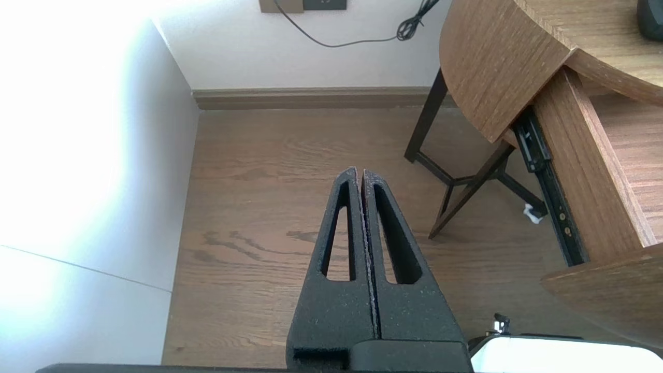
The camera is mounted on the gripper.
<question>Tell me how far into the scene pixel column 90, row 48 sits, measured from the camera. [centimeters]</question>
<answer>Around 51.1 cm.</answer>
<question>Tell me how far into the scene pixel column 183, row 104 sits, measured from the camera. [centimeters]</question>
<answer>Around 83.8 cm.</answer>
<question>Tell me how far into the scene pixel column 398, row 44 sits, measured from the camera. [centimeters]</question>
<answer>Around 78.1 cm.</answer>
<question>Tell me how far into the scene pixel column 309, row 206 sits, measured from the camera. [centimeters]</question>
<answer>Around 85.4 cm.</answer>
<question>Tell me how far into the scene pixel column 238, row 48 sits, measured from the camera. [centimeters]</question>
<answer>Around 77.8 cm.</answer>
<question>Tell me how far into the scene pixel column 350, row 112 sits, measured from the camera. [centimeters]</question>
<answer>Around 97.0 cm.</answer>
